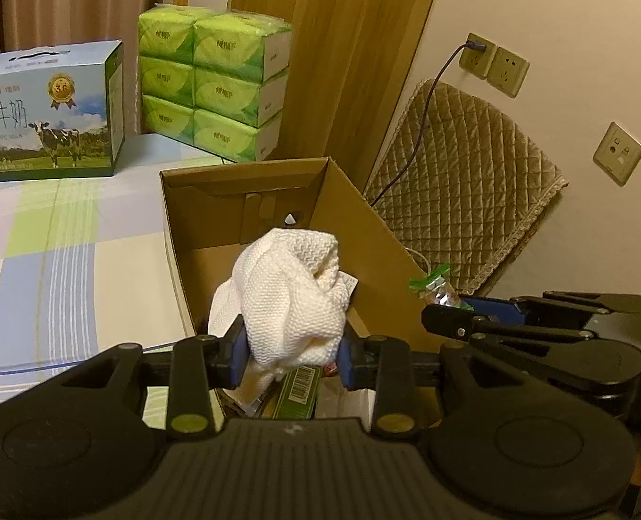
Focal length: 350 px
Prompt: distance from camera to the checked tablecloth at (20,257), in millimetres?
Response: 355 millimetres.

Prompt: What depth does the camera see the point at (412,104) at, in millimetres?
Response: 781 millimetres.

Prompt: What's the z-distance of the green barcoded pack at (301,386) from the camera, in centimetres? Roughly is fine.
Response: 31 centimetres.

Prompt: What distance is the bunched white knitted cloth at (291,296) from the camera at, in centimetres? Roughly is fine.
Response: 13 centimetres.

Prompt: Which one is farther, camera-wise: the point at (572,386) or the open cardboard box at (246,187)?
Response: The open cardboard box at (246,187).

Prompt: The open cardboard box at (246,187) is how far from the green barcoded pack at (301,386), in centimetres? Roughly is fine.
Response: 24 centimetres.

